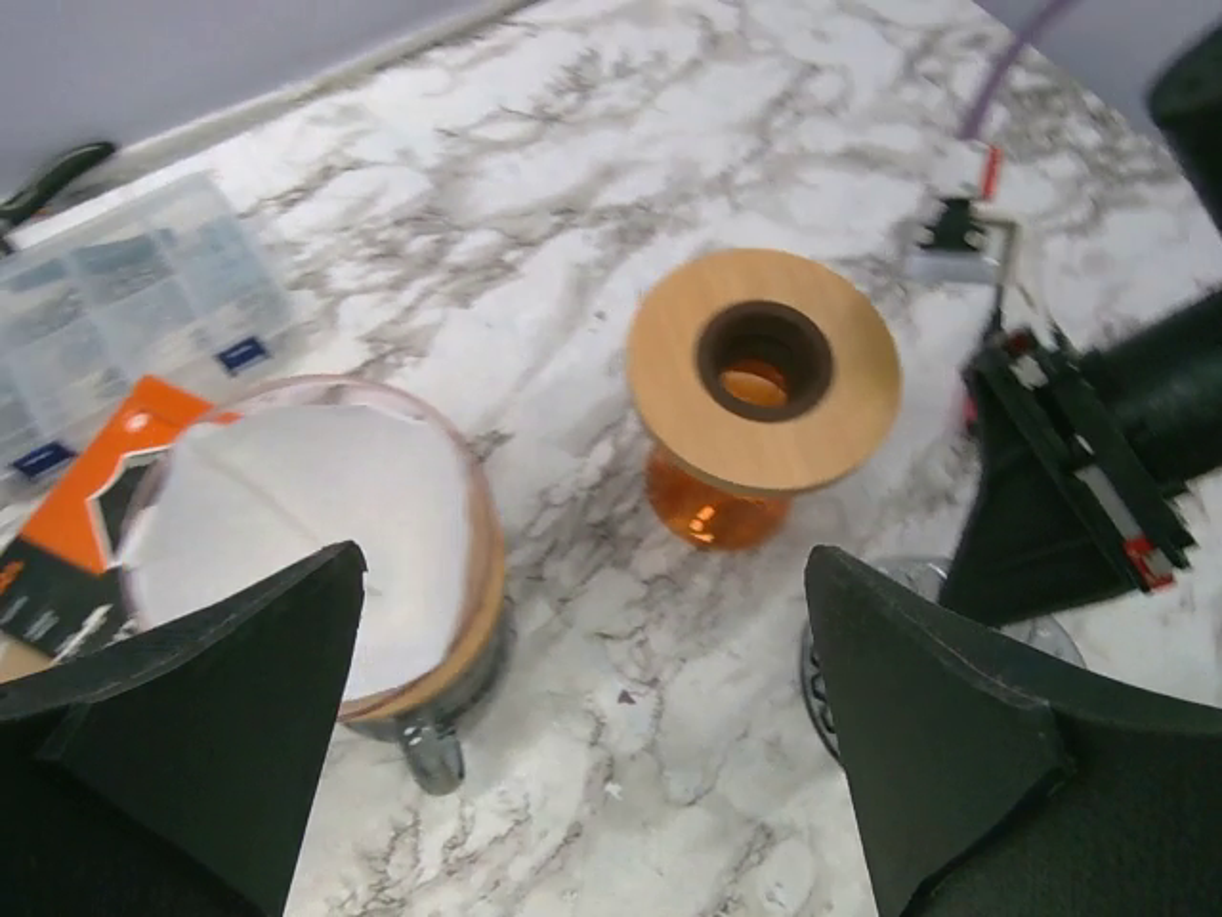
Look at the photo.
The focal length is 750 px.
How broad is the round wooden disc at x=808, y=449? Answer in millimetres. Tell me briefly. The width of the round wooden disc at x=808, y=449 is 118 mm.
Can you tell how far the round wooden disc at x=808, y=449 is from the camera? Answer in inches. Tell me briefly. The camera is separated from the round wooden disc at x=808, y=449 by 12.1 in.
